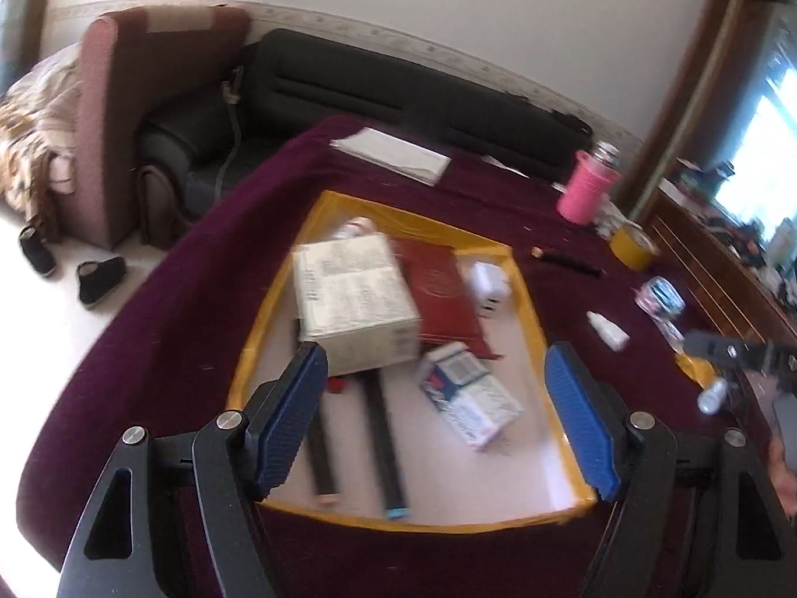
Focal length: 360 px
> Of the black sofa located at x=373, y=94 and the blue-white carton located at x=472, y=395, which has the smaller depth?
the blue-white carton
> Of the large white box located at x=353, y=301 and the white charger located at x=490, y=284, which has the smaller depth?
the large white box
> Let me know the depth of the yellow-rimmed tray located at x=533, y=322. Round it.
approximately 32 cm
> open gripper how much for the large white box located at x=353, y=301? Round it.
approximately 7 cm
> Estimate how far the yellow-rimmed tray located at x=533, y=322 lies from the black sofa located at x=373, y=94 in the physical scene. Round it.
approximately 141 cm
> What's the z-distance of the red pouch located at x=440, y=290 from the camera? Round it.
approximately 33 cm
